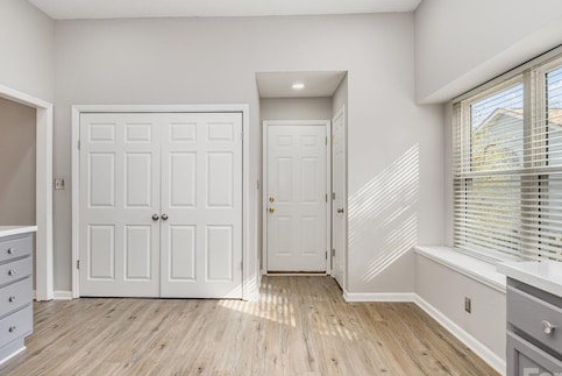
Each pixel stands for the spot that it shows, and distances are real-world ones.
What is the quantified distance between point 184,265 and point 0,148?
2.29 metres

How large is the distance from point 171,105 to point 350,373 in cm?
296

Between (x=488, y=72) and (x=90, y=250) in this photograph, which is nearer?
(x=488, y=72)

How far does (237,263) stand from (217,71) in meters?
2.02

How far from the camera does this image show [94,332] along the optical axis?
116 inches

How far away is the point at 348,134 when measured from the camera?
12.5 ft

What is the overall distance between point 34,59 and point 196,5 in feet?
5.48

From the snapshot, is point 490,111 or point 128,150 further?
point 128,150

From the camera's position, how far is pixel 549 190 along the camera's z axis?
2.33 metres

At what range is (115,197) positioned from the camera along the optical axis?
3.79m

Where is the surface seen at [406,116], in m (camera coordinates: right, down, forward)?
(1.28, -0.73, 3.76)

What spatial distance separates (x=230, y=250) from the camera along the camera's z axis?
12.5 ft

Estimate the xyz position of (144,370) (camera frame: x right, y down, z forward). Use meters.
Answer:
(-0.88, 1.18, 2.33)

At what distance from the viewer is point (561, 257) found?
87.0 inches

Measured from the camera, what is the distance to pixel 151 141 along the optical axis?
379 cm

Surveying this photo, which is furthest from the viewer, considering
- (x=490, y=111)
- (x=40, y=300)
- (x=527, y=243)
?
(x=40, y=300)

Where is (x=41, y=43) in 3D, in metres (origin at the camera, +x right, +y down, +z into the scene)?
(-2.41, -1.45, 3.59)

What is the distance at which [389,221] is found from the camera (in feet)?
12.3

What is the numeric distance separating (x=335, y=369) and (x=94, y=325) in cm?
208

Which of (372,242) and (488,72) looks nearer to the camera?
(488,72)

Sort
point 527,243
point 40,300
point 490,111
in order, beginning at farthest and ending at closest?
point 40,300, point 490,111, point 527,243

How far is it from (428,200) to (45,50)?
13.8 feet

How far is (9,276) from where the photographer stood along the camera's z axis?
2438mm
